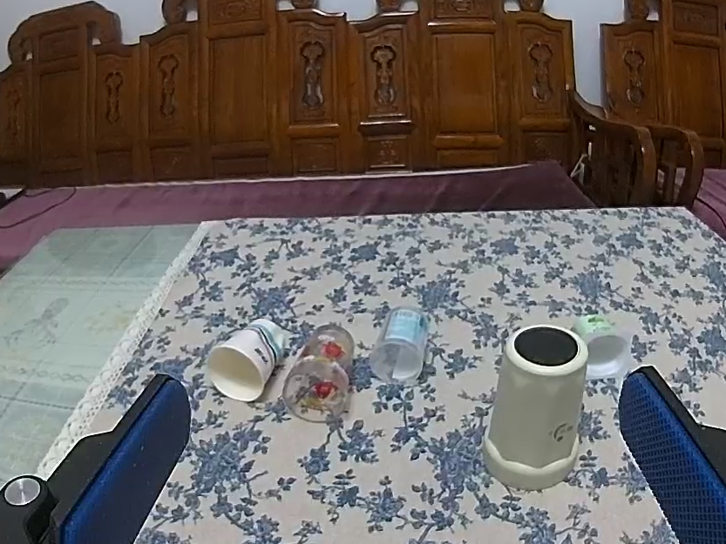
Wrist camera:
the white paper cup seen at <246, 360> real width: 2.6 inches
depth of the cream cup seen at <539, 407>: 15.9 inches
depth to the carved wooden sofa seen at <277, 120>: 64.6 inches
